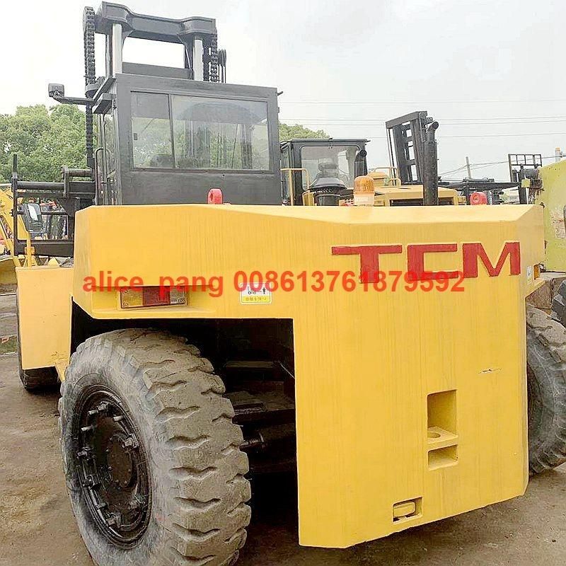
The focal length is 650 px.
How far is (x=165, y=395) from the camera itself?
2.47 m

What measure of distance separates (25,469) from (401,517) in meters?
3.00

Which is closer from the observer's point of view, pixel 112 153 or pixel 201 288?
pixel 201 288

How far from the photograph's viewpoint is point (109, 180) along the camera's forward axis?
4.36 metres

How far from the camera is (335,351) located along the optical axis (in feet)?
7.94

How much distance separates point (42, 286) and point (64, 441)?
8.38 feet

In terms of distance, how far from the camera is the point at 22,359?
18.0 ft

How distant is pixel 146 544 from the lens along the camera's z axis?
2.61 m

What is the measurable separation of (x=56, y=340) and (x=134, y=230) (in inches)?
132

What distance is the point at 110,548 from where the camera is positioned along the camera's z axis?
2867mm

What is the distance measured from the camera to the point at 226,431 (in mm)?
2486

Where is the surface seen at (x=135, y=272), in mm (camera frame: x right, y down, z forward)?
(-582, -40, 2559)

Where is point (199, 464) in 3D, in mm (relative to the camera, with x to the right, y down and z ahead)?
(-308, 672, 2400)

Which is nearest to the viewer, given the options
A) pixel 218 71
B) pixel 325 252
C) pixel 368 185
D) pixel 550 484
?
pixel 325 252

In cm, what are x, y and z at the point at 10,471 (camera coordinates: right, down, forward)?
(-187, 130, 446)

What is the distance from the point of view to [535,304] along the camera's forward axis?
6.10 metres

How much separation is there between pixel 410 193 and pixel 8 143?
1036 inches

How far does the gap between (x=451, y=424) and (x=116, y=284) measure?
1459 millimetres

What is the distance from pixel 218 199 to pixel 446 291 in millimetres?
1218

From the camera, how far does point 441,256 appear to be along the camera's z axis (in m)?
2.58

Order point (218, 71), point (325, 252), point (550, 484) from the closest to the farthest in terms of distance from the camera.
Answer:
point (325, 252)
point (550, 484)
point (218, 71)

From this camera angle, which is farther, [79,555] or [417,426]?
[79,555]

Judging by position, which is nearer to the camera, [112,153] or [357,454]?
[357,454]
